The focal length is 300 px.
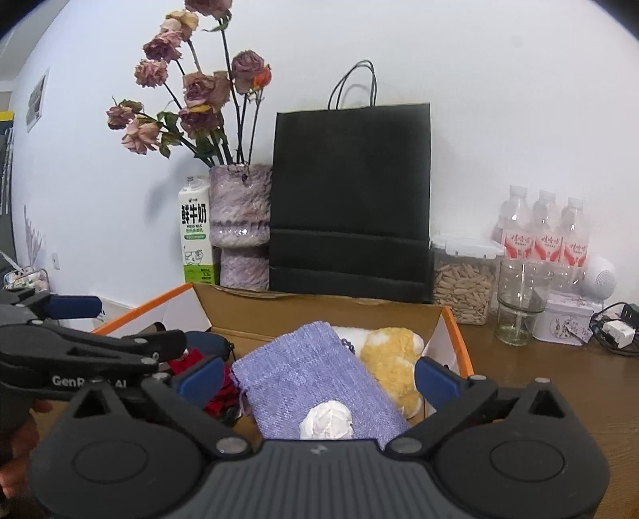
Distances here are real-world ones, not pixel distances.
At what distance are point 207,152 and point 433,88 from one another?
426 millimetres

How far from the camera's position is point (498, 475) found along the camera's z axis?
0.134ft

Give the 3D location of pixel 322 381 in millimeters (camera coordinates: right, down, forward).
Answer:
(1, 70, 215)

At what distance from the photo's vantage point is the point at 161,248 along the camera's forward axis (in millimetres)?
739

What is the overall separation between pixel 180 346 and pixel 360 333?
0.17m

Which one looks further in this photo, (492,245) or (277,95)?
(277,95)

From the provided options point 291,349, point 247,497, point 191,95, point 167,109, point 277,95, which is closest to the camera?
point 247,497

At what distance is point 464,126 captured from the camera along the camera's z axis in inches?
16.54

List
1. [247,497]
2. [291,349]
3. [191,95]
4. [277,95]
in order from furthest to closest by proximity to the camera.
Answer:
1. [277,95]
2. [191,95]
3. [291,349]
4. [247,497]

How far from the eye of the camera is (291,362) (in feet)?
0.73

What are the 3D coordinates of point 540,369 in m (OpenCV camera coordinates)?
(0.276, 0.103, 0.287)

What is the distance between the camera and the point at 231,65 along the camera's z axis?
347 mm

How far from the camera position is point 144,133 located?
1.301ft

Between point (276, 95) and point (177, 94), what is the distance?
30.8 cm

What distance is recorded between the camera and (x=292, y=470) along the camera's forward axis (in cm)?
4.9

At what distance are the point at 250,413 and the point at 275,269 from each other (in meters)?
0.30

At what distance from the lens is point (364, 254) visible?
17.37 inches

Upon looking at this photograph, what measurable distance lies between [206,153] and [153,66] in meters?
0.22

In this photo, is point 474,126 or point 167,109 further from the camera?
point 167,109

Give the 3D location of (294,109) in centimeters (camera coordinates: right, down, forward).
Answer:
(-5.2, -35.2, 50.8)

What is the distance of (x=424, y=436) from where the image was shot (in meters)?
0.06

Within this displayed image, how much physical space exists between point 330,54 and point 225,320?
1.731 feet

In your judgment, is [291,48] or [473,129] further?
[291,48]
